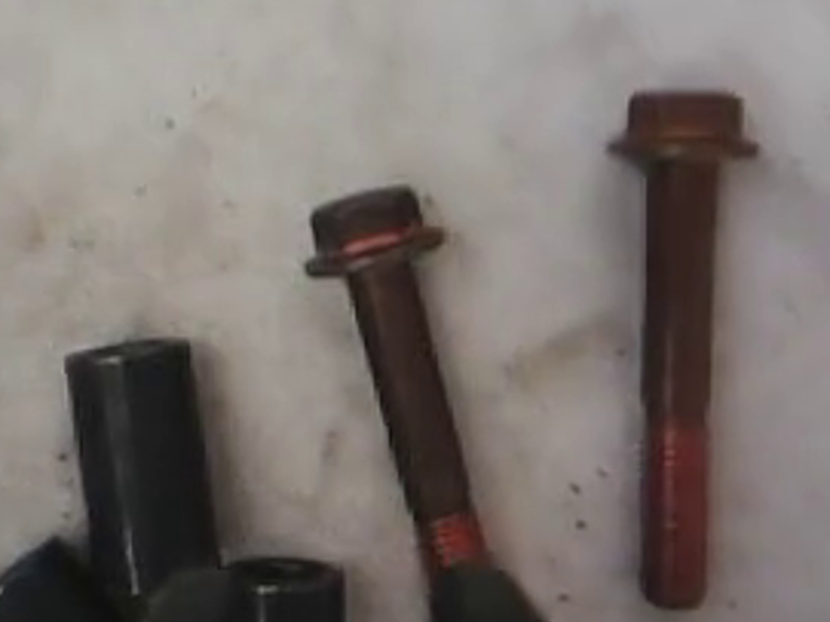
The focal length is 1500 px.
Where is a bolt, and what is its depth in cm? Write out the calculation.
Position in the image: (678, 139)
Edges: (684, 93), (684, 608)
Size in pixels = 608 − 93 = 515 px
Physical size ≈ 7.2 cm
Depth = focal length × physical size ÷ size in pixels = 1500 × 7.2 ÷ 515 = 21.0 cm
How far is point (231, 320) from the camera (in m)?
0.219
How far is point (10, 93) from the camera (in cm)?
21.9
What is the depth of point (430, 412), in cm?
21.0
